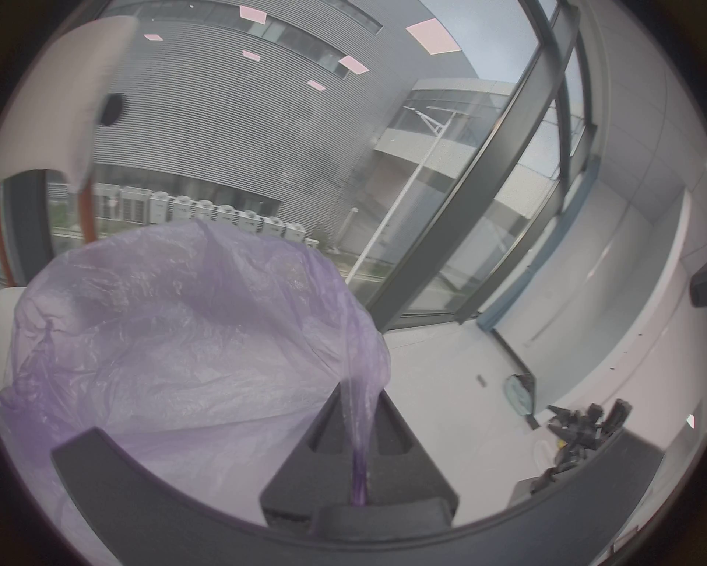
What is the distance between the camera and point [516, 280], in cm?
204.2 centimeters.
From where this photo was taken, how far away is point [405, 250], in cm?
86.0 centimeters.
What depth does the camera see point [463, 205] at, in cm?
69.5 centimeters.
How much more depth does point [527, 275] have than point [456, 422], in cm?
109.1 centimeters.
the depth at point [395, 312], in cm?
92.0 centimeters.
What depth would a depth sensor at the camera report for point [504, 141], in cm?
54.1 centimeters.
